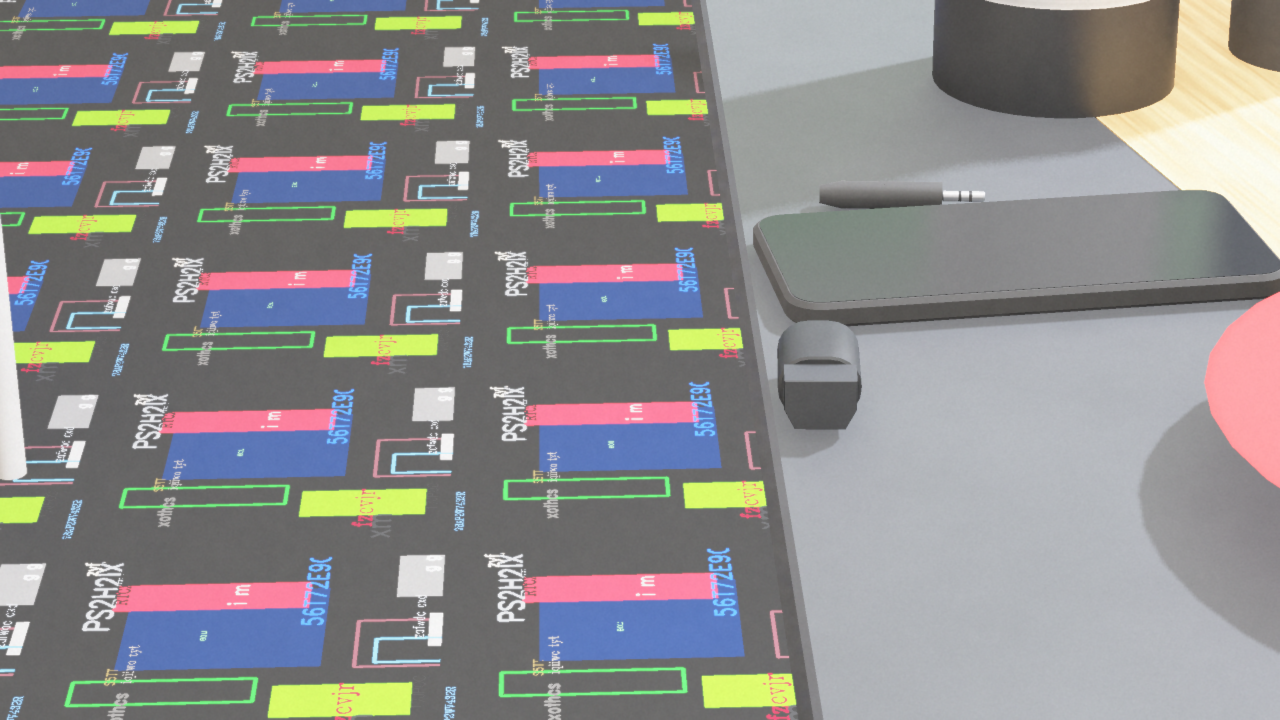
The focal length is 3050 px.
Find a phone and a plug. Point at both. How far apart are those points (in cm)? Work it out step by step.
Phone: pixel (1014, 257), depth ≈ 93.7 cm
Plug: pixel (819, 374), depth ≈ 84.1 cm
Gap across the image ≈ 7.5 cm
Depth gap = 93.7 - 84.1 = 9.6 cm
Total distance = √(gap across the image² + depth gap²) = √(7.5² + 9.6²) = 12.2 cm
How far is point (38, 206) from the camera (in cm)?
341.6
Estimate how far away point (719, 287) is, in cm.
318.9
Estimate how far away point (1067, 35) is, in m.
1.062
